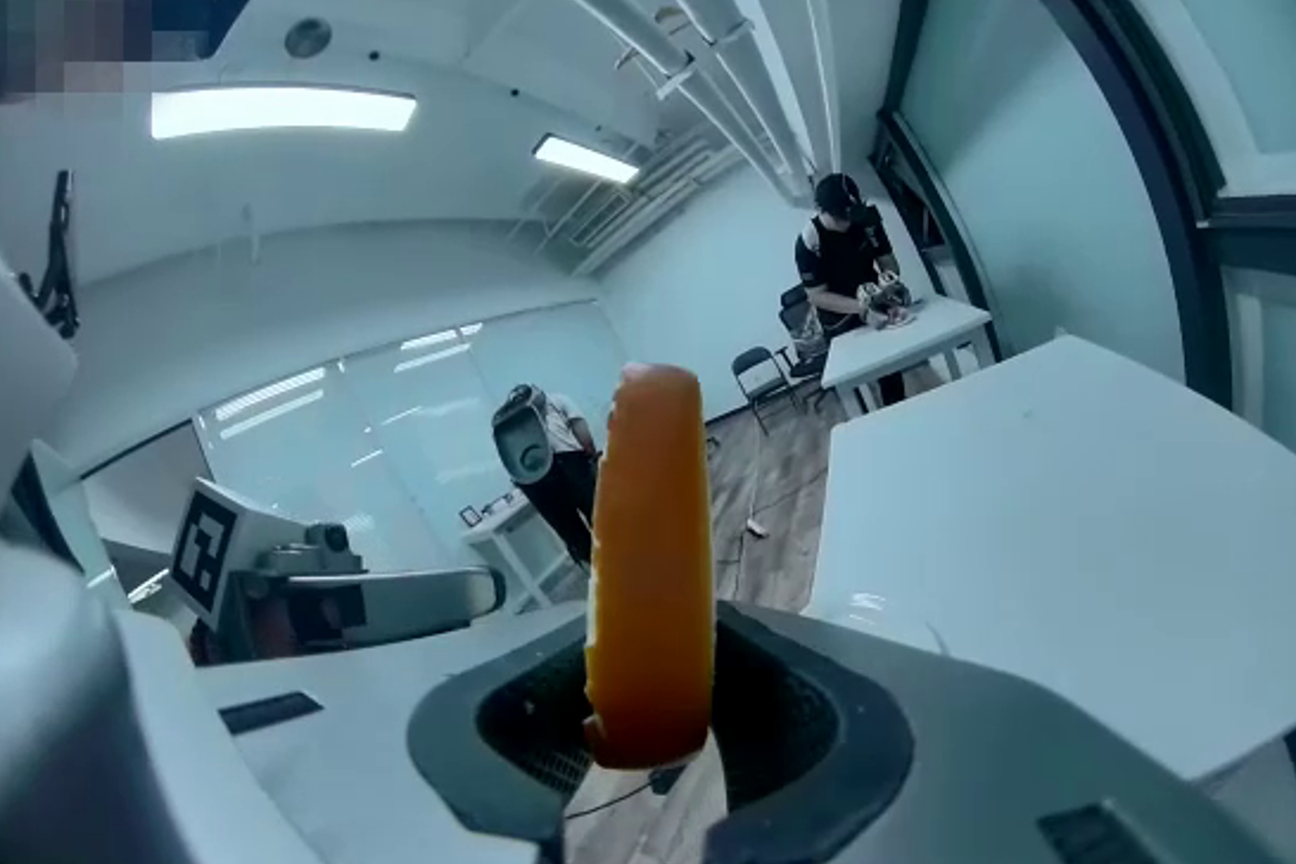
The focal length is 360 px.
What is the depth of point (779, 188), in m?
2.67
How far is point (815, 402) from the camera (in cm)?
315.5
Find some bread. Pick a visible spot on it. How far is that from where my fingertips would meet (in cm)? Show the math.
Where the fingertips would meet: at (641, 601), depth ≈ 10.7 cm
Bread: at (651, 556), depth ≈ 7.0 cm
Ahead = object depth - fingertip depth = 7.0 - 10.7 = -3.7 cm
Right of the fingertips ≈ 0.5 cm
Down from the fingertips ≈ -2.8 cm
Total distance = √(ahead² + right² + down²) = √((-3.7)² + 0.5² + (-2.8)²) = 4.7 cm
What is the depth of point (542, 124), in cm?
227.2
